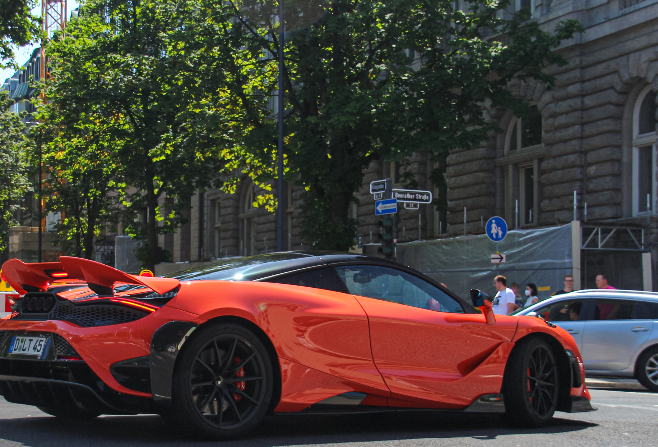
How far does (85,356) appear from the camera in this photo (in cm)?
519

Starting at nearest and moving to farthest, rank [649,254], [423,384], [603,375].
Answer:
[423,384] < [603,375] < [649,254]

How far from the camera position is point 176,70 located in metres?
27.4

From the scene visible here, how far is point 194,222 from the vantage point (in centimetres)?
4929

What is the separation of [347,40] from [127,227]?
21.0m

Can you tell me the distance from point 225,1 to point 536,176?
10.3m

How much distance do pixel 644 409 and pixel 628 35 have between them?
16079 mm

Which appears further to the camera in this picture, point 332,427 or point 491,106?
point 491,106

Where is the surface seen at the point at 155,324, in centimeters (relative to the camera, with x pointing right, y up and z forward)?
(-103, -60, 527)

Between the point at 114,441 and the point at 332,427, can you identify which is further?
the point at 332,427

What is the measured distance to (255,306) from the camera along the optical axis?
219 inches

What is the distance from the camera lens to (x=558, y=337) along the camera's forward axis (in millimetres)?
7119

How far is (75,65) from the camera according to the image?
110 ft

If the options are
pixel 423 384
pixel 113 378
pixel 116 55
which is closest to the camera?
pixel 113 378

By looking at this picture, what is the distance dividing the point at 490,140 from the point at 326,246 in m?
5.45

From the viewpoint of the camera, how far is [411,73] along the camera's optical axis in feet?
75.9

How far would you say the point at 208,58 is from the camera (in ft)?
77.9

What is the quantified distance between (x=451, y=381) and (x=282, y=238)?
787 inches

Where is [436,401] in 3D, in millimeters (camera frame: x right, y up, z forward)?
(755, -1249, 6294)

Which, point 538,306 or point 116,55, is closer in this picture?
point 538,306

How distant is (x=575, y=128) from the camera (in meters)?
24.5

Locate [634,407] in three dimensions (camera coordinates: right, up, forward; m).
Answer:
(3.18, -1.92, 9.47)

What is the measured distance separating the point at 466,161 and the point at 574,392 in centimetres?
2189
